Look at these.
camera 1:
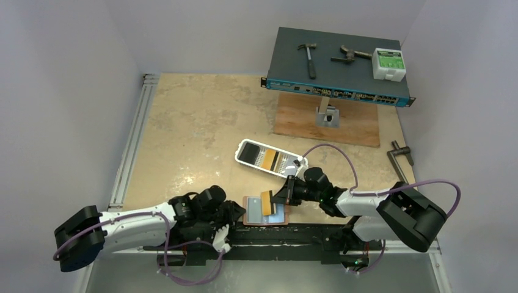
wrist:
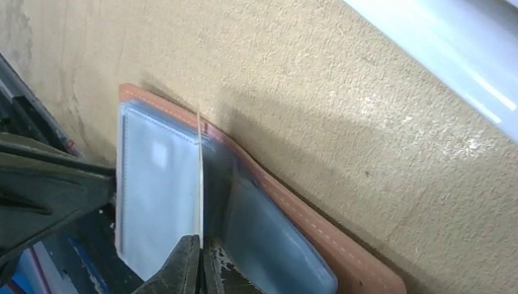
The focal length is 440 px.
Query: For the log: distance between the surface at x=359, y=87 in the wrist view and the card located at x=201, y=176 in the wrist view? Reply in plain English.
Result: 7.3 cm
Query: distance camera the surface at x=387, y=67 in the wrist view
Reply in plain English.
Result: I'd say 11.9 cm.
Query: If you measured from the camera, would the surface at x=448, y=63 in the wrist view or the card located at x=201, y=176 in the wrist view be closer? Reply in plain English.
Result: The surface at x=448, y=63 in the wrist view is the nearer one.
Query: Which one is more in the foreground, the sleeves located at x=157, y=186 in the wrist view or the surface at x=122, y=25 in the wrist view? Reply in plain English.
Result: Closer: the sleeves located at x=157, y=186 in the wrist view
